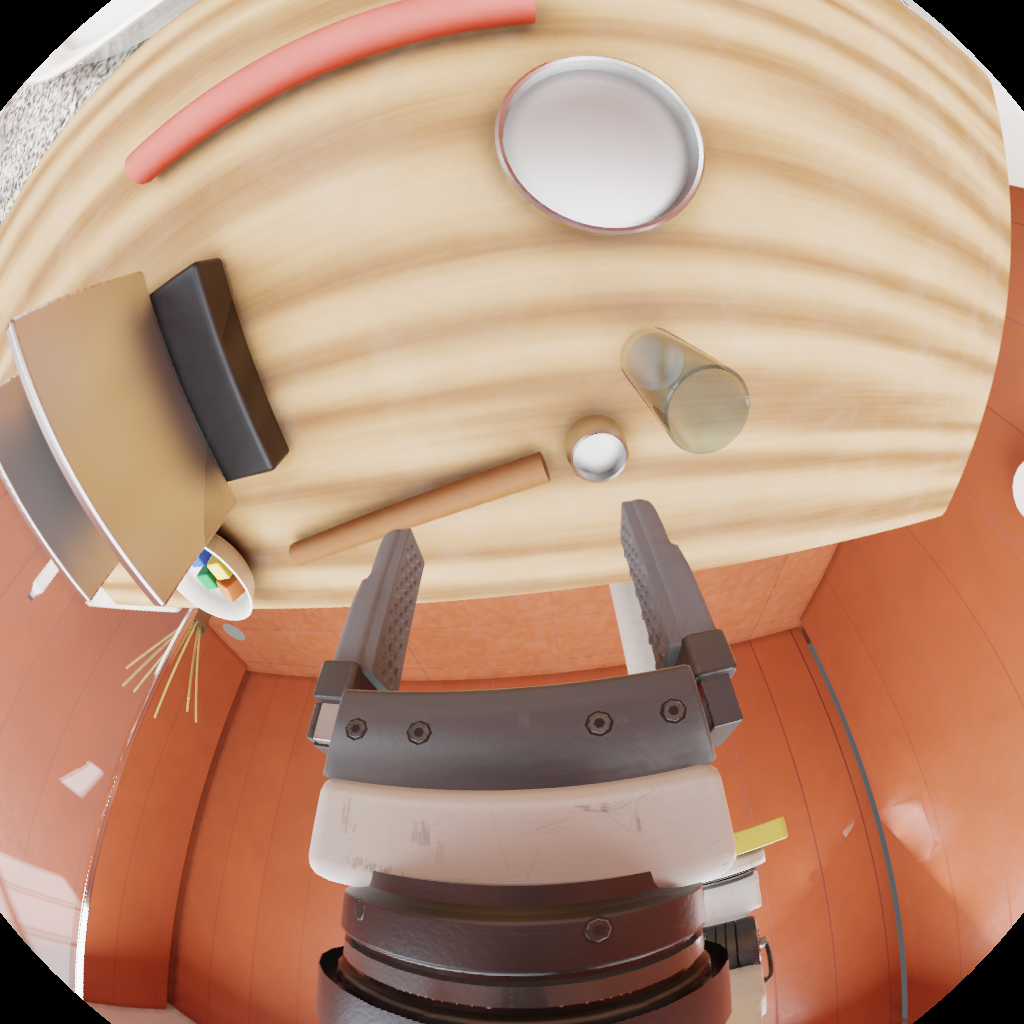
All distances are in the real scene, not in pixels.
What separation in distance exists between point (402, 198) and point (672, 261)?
132 millimetres

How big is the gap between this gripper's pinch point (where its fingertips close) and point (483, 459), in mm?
101

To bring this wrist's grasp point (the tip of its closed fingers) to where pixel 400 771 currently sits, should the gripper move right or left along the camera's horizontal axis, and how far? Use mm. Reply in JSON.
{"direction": "left", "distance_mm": 21}

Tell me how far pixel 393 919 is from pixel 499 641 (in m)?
1.75

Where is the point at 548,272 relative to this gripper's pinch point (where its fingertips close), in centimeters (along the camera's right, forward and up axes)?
(1.5, 3.0, 12.0)

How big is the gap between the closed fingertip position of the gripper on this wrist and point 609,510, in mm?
130

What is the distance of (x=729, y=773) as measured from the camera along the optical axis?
4.168 ft

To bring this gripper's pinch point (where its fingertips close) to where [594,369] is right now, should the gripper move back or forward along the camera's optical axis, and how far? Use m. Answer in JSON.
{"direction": "forward", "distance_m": 0.059}

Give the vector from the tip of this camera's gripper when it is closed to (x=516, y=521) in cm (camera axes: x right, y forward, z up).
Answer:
(0.1, 12.0, 0.1)

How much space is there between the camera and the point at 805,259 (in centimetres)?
14.0

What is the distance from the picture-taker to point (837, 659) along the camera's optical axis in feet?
4.38

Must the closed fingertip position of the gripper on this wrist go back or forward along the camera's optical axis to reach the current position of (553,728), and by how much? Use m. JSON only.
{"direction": "back", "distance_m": 0.071}

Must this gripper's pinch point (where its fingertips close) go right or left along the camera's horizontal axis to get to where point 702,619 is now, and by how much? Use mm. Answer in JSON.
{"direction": "right", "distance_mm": 42}

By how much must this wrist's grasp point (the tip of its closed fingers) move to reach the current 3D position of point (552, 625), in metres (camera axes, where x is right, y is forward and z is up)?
(0.172, 1.495, -0.479)

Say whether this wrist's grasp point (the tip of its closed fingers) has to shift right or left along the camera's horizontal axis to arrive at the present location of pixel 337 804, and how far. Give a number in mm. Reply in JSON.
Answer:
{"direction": "left", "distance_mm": 32}

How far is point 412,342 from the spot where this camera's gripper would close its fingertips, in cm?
11.7

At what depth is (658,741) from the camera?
53mm

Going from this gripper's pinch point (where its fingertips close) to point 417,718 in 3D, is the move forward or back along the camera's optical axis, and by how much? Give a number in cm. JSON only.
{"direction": "back", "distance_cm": 6.7}

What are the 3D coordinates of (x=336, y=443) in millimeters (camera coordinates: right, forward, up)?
(-104, 215, 41)

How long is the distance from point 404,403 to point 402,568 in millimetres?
118
